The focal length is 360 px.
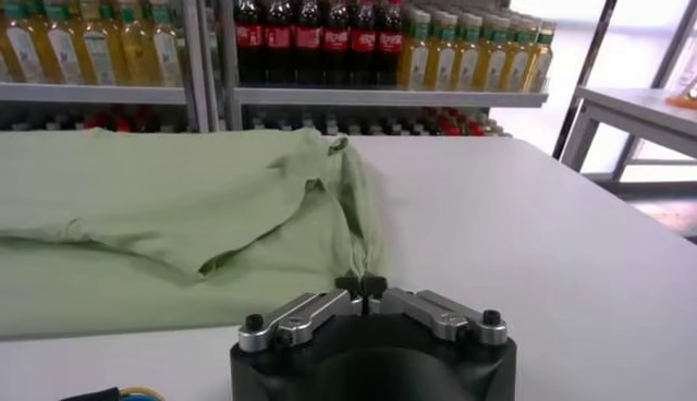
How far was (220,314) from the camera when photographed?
0.211 meters

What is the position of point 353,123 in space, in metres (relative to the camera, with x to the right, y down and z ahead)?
(0.002, -0.266, 1.185)

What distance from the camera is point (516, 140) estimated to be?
19.08 inches

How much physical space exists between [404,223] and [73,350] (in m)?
0.226

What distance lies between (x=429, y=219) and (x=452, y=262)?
0.055 meters

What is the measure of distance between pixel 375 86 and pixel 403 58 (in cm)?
10.5

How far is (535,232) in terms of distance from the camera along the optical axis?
30.0 centimetres

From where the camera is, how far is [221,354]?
184mm

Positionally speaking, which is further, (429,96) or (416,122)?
(416,122)

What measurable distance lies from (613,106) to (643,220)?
0.621m

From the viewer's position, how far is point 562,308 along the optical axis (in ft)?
0.745

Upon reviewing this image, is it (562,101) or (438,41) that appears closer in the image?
(438,41)

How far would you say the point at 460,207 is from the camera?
0.326 m

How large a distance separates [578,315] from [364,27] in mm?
852

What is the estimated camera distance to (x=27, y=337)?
0.185m

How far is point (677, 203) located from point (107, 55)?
2836mm

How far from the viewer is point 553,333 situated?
0.209 meters

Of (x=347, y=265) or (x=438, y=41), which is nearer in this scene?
(x=347, y=265)

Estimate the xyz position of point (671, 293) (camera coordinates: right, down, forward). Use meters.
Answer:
(0.219, 0.061, 0.246)

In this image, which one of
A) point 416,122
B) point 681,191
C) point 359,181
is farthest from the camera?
point 681,191

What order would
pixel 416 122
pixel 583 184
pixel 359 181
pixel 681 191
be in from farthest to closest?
pixel 681 191 → pixel 416 122 → pixel 583 184 → pixel 359 181

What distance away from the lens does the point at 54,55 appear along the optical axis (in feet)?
2.693

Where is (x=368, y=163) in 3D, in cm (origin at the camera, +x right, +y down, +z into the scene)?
(1.7, -4.4, 39.2)
